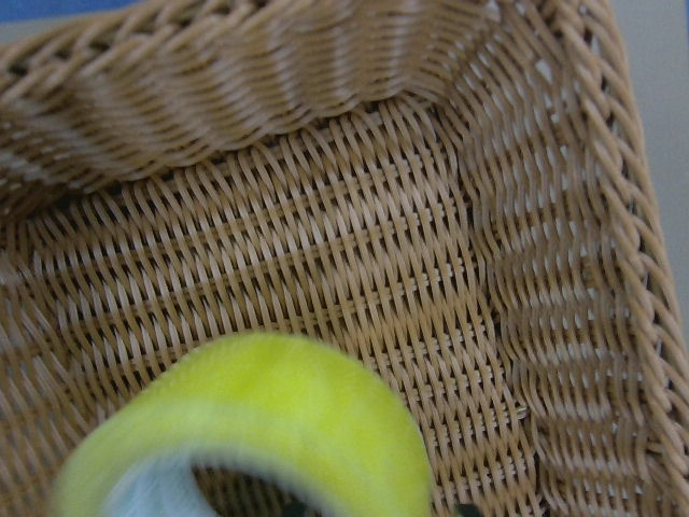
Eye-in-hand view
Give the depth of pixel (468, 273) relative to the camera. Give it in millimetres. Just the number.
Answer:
212
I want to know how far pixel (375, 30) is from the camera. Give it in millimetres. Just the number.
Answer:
160
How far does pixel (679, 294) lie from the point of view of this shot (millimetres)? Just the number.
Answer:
225
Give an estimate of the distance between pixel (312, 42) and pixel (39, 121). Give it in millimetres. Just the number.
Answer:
88
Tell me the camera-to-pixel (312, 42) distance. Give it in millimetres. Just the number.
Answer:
157
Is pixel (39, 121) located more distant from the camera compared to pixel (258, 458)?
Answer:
yes
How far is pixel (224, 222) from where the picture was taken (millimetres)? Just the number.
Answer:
207
